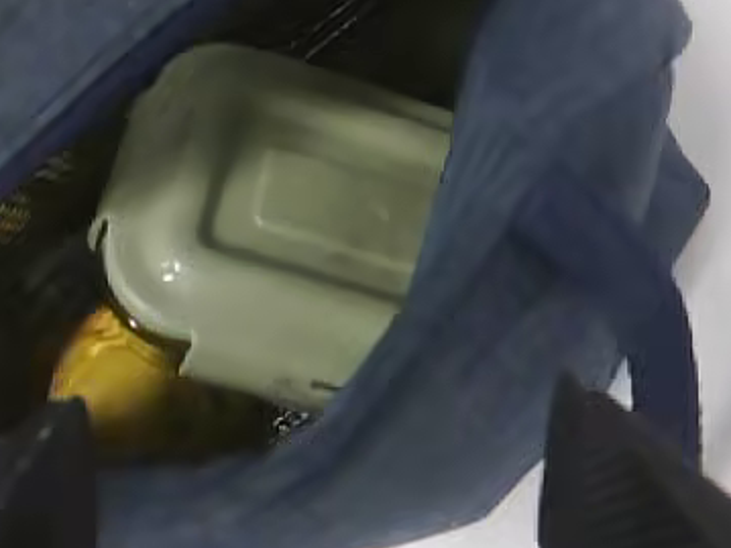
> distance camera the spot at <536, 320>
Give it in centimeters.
19.2
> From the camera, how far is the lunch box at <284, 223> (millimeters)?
270
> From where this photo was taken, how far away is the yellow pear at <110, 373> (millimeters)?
259
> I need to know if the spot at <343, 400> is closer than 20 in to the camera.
Yes
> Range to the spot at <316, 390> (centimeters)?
26.0
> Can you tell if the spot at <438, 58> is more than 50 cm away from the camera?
No
